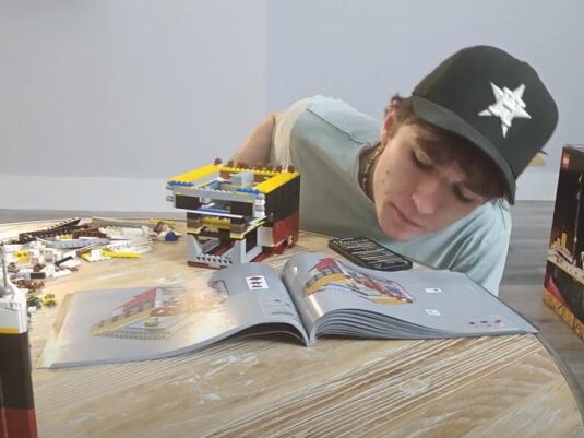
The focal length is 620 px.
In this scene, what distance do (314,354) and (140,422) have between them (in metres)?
0.20

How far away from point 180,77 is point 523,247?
4.78 ft

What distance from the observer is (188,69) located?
2425mm

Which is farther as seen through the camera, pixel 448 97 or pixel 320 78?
pixel 320 78

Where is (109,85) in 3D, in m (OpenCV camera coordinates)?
(-0.70, -0.51, 2.42)

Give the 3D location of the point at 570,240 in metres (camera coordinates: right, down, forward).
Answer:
(0.77, 0.06, 1.69)

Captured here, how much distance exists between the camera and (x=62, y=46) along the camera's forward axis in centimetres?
237

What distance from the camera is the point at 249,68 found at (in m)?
2.44

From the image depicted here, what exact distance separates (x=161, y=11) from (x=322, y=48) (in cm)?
65

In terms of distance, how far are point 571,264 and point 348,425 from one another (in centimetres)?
134

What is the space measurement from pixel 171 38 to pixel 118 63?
227 millimetres

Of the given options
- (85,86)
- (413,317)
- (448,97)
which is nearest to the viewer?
(448,97)

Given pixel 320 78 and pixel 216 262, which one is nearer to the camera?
pixel 216 262

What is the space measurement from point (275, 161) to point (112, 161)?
1364mm

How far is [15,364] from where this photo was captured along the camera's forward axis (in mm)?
433

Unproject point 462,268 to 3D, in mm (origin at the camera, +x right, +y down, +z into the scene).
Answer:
(284, 82, 1021)

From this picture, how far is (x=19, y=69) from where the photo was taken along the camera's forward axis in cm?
239

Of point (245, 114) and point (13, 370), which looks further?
point (245, 114)

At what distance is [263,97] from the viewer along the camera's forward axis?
8.18 ft

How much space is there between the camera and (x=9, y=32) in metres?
2.35

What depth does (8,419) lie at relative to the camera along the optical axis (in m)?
0.45

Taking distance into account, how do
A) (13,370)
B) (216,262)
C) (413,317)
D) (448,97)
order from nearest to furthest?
(13,370) → (448,97) → (413,317) → (216,262)

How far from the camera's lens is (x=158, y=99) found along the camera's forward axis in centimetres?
245
